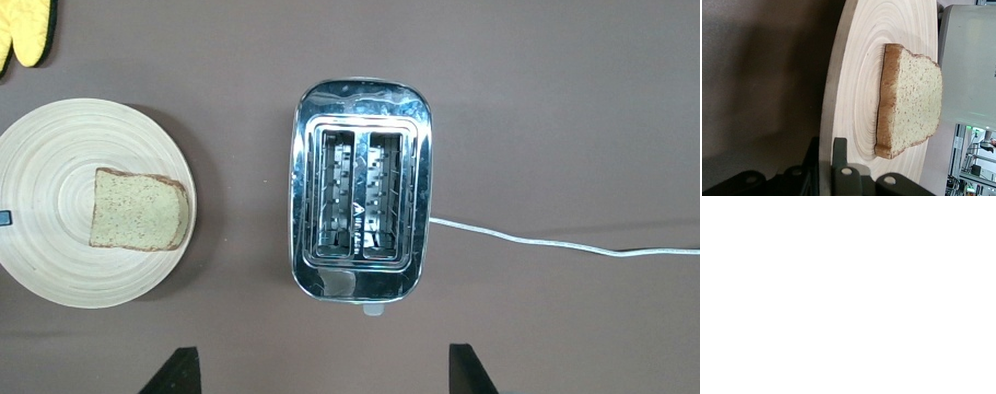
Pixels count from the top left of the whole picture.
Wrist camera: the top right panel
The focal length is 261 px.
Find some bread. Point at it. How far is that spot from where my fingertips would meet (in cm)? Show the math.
Where the fingertips would meet: at (828, 162), depth ≈ 16.4 cm
Bread: at (912, 98), depth ≈ 27.8 cm
Forward = object depth - fingertip depth = 27.8 - 16.4 = 11.4 cm
Right of the fingertips ≈ 8.3 cm
Down from the fingertips ≈ -2.6 cm
Total distance = sqrt(forward^2 + right^2 + down^2) = sqrt(11.4^2 + 8.3^2 + (-2.6)^2) = 14.3 cm
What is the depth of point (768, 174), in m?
0.167
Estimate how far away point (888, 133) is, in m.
0.251
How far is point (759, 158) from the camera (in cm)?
15.9
